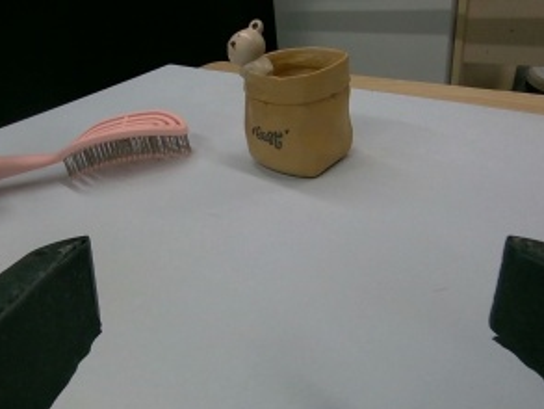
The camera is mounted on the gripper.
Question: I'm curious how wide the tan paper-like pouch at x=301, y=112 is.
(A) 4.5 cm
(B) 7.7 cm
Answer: B

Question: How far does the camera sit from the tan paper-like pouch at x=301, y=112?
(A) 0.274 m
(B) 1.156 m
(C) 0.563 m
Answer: A

